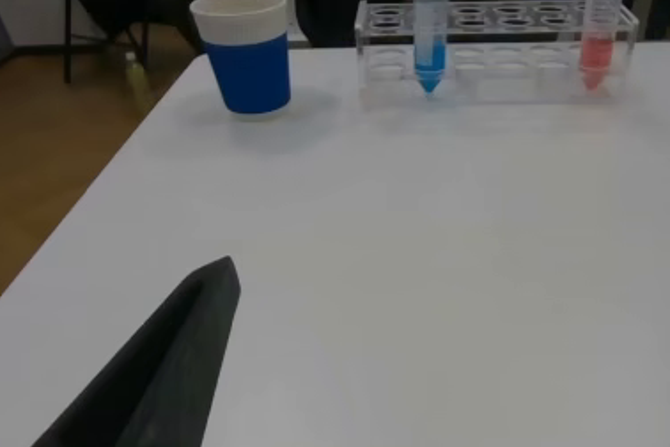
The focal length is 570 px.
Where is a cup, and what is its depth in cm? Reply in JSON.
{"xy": [240, 16], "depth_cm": 43.7}
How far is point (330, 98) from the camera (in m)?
0.533
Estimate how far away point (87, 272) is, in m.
0.353
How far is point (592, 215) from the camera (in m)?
0.389
